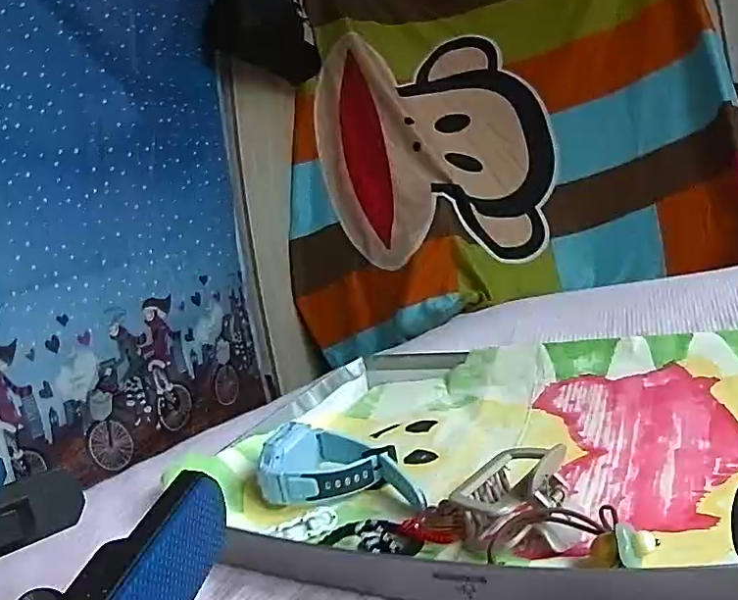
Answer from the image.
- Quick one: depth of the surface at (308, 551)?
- ~26.2 cm
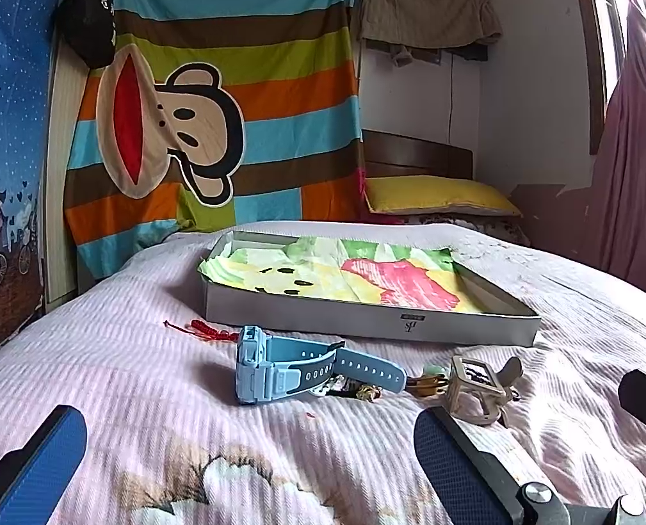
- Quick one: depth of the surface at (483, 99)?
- ~198.3 cm
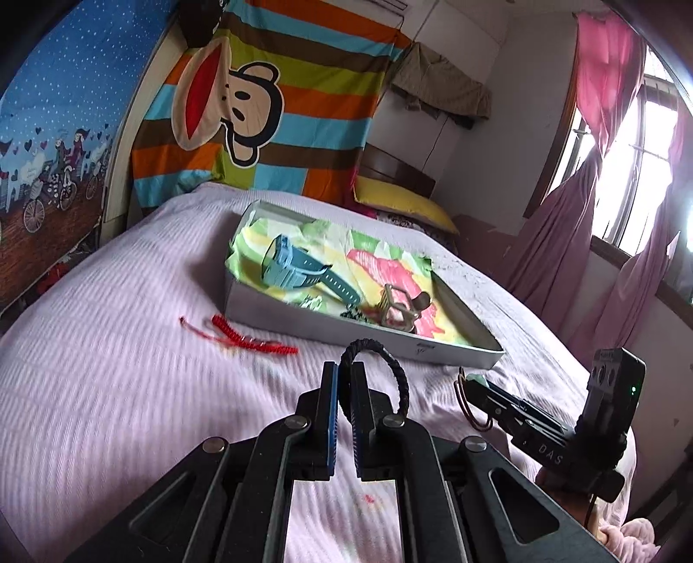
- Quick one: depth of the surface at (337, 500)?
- ~10.3 cm
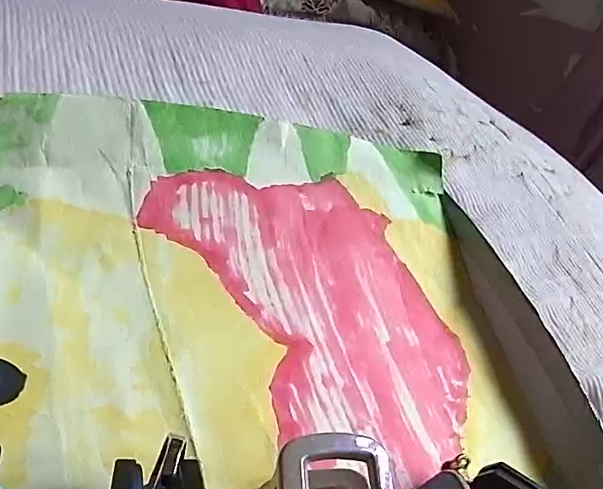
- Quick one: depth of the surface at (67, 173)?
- ~19.6 cm
